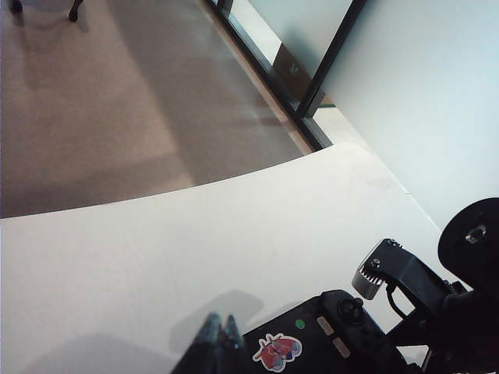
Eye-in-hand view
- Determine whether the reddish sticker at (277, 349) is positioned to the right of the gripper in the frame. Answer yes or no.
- yes
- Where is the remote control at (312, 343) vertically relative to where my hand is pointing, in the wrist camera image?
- down 23.1 cm
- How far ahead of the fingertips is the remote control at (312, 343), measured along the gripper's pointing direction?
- approximately 17.4 cm
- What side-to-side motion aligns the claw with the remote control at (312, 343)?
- right 6.4 cm
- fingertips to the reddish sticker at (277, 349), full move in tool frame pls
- right 2.9 cm / down 22.3 cm / forward 16.0 cm
